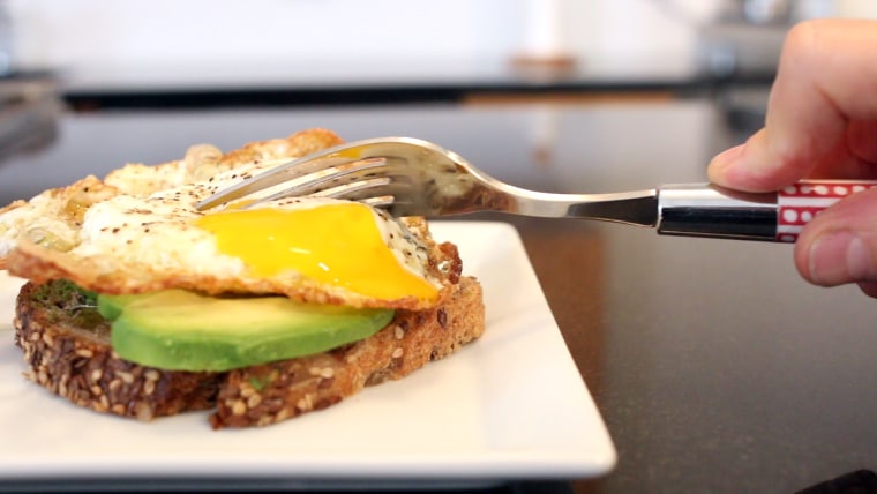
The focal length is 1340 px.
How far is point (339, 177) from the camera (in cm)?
37.1
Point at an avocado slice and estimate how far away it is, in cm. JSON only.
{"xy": [230, 329], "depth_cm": 31.6}
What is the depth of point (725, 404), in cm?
33.8
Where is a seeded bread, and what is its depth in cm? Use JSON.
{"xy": [242, 390], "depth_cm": 31.6}
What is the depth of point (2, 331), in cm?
37.8
